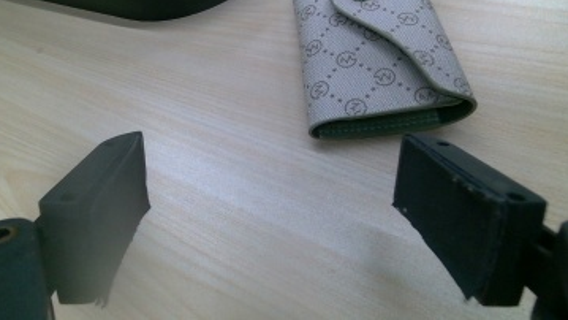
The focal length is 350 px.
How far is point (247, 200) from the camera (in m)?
0.150
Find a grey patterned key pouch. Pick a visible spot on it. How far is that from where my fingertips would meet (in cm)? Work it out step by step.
Where the fingertips would meet: at (267, 149), depth ≈ 11.2 cm
Grey patterned key pouch: at (386, 84), depth ≈ 14.1 cm
Ahead = object depth - fingertip depth = 14.1 - 11.2 = 2.9 cm
Right of the fingertips ≈ 5.1 cm
Down from the fingertips ≈ -2.5 cm
Distance = √(ahead² + right² + down²) = √(2.9² + 5.1² + (-2.5)²) = 6.4 cm
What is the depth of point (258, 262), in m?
0.136
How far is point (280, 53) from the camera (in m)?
0.190
